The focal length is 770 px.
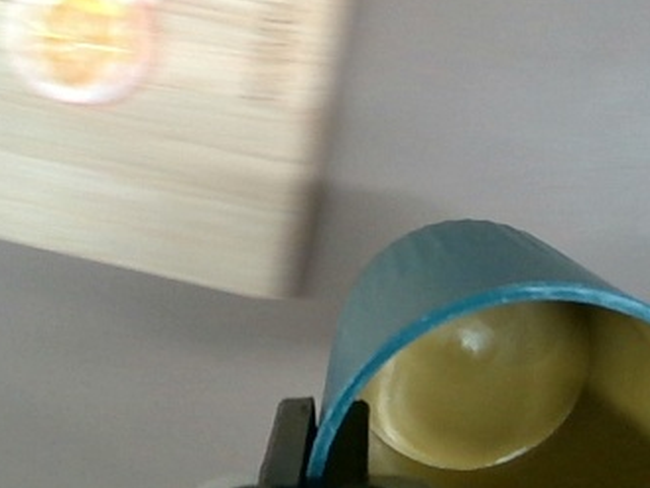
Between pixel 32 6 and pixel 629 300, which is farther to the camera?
pixel 32 6

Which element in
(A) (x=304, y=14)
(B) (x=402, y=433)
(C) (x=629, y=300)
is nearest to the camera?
(C) (x=629, y=300)

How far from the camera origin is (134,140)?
1.137 feet

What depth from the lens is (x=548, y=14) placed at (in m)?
0.327

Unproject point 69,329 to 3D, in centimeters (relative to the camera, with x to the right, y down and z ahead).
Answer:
(-12.2, 4.0, 38.0)

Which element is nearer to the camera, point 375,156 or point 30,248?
point 375,156

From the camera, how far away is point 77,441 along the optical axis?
388mm

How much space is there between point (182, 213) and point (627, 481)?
0.732 ft

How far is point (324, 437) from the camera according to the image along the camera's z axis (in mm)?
134

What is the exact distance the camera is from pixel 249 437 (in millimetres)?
375

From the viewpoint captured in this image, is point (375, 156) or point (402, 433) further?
point (375, 156)

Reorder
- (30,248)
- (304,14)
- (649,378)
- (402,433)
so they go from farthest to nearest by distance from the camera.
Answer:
(30,248)
(304,14)
(402,433)
(649,378)

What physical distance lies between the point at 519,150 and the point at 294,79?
0.106m

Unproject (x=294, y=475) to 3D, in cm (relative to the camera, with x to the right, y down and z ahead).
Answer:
(-0.5, 3.9, 13.4)

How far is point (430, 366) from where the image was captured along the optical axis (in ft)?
0.744

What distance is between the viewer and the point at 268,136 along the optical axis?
33.9 cm

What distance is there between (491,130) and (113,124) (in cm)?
17.1

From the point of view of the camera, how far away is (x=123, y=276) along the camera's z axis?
0.371 metres

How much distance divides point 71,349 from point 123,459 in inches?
2.31

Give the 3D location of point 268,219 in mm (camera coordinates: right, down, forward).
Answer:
(-25, -12, 346)

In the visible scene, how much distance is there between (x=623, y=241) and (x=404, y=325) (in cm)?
23.6

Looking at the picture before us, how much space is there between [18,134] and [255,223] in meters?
0.116

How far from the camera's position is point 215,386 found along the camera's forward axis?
37.4 cm
